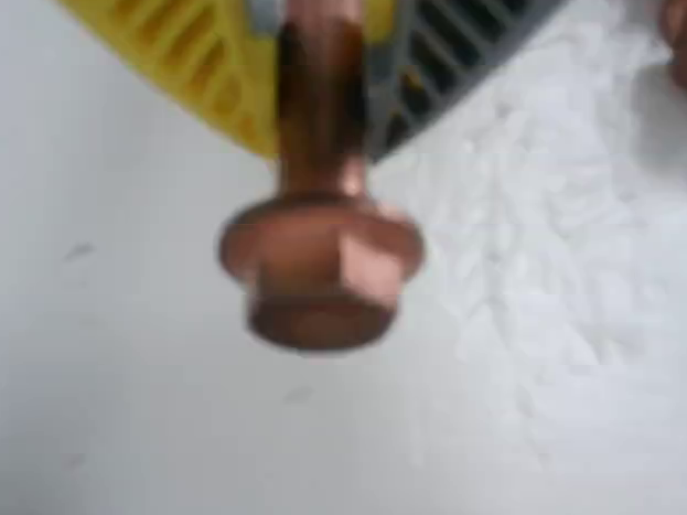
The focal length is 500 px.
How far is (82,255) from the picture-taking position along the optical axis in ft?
0.64

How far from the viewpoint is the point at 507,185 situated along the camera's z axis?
0.18 m

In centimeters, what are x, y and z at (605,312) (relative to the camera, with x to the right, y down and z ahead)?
(9.6, 2.0, 18.3)

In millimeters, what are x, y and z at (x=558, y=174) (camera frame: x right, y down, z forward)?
(79, -30, 184)

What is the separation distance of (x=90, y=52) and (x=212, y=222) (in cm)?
8.1

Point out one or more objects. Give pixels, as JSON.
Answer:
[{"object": "copper-coloured flanged hex bolt", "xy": [320, 266]}, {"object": "white textured mat", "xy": [125, 412]}]

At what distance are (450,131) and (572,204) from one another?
0.172 feet

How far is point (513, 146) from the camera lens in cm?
18.5

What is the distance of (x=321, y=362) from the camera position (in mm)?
189

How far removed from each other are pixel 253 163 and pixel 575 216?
0.399 feet

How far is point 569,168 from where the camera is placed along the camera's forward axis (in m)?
0.18

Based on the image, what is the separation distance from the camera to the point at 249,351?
0.19 metres

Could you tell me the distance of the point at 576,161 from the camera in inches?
7.24

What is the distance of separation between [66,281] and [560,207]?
0.19 m

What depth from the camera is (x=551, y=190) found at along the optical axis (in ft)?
0.60
